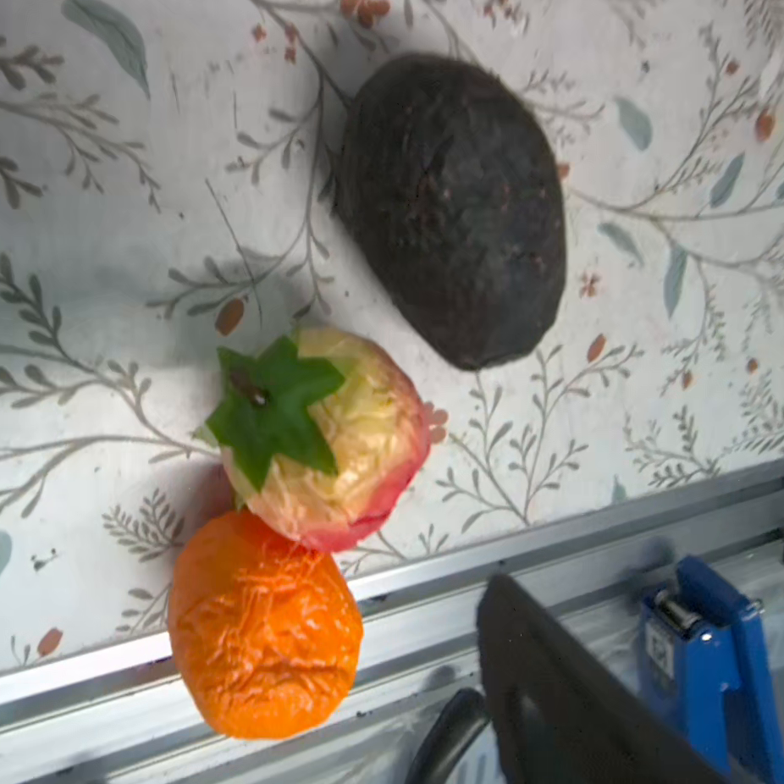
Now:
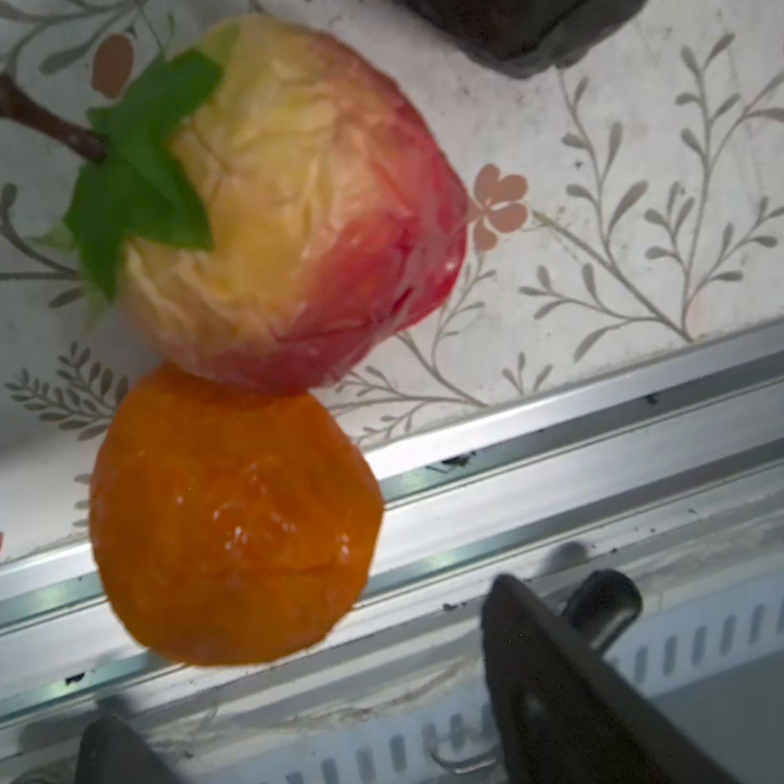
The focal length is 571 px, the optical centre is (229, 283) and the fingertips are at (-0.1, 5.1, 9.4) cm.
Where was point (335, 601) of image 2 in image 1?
[335, 690]
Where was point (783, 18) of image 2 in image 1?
[586, 340]
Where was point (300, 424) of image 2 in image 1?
[322, 569]
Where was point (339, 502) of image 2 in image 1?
[343, 623]
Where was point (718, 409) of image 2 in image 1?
[540, 573]
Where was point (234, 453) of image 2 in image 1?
[289, 585]
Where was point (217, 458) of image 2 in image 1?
[280, 587]
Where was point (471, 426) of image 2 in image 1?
[393, 573]
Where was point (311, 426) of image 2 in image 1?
[328, 571]
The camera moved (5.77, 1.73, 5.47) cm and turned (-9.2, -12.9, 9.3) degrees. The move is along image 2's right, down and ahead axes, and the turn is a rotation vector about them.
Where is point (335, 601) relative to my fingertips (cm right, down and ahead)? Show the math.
Match in image 1: (335, 690)
Lens distortion: small
Without the rotation = (335, 690) rotated by (9.2, 12.9, -9.3) degrees = (517, 559)
Disparity in x = 517 − 335 = 182 px
Pixels from centre = 517 − 229 = 288 px
Depth = (focal length × move right − pixels from centre × move ahead) ÷ disparity = (571 × 5.77 − 288 × 5.47) ÷ 182 = (3294.67 − 1575.36) ÷ 182 = 1719.31 ÷ 182 = 9.4 cm
Right of the camera ≈ 1.7 cm
Down from the camera ≈ 4.9 cm
From the fingertips = (right, down, depth) − fingertips = (1.7, 4.9, 9.4) − (-0.1, 5.1, 9.4) = (1.8, -0.2, 0.0) cm
Between the fingers? yes
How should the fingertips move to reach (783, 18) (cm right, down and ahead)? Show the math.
Match in image 1: (586, 340)
Lens distortion: small, but non-square pixels can throw off triangulation
Depth ≈ 12.6 cm
Right of the camera ≈ 12.3 cm
Down from the camera ≈ -5.5 cm
From the fingertips = (right, down, depth) − fingertips = (12.3, -5.5, 12.6) − (-0.1, 5.1, 9.4) = (12.4, -10.6, 3.2) cm
Between the fingers? no
